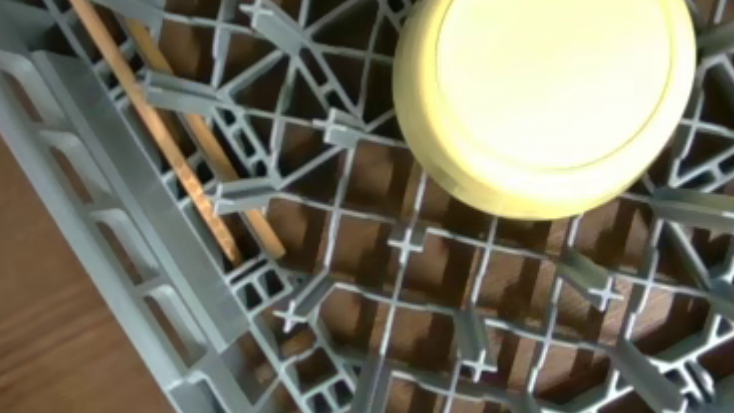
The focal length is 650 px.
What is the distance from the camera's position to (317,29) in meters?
0.320

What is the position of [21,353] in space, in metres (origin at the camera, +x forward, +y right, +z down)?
(0.370, -0.203, 0.086)

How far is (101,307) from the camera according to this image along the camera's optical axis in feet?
1.188

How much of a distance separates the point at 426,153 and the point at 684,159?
13.8 centimetres

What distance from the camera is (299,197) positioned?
332 millimetres

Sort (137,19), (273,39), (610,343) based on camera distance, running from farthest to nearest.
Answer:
(610,343)
(137,19)
(273,39)

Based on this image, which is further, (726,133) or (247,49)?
(247,49)

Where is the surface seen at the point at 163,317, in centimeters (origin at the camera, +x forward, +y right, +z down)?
(28.6, -9.1, 5.0)

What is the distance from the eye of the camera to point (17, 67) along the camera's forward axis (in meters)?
0.274

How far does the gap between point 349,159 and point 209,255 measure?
88 millimetres

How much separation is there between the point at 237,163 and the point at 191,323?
91 millimetres

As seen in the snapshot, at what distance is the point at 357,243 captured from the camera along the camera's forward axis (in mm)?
343

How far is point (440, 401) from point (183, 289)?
5.74 inches

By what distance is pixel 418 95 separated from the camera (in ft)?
0.801

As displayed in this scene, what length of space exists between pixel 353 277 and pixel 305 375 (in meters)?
0.058

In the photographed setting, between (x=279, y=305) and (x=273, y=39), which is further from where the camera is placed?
(x=279, y=305)

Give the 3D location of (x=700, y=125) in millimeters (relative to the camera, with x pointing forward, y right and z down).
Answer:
(300, 151, -37)

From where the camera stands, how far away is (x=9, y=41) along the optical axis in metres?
0.282

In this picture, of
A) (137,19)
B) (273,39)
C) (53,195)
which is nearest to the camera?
(53,195)

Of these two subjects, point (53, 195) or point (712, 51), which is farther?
point (712, 51)

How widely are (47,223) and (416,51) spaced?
241 millimetres

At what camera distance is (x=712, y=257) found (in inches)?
12.61

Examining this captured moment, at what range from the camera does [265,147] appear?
33.4 centimetres
